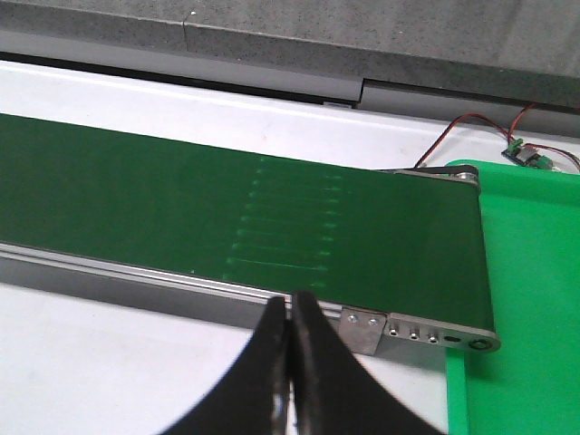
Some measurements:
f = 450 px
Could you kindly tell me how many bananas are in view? None
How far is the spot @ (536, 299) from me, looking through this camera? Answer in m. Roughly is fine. 0.41 metres
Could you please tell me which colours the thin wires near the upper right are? Red and black
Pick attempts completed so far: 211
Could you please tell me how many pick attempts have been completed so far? So far, 211 pick attempts have been completed.
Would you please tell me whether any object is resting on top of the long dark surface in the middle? No, nothing is resting on top of it.
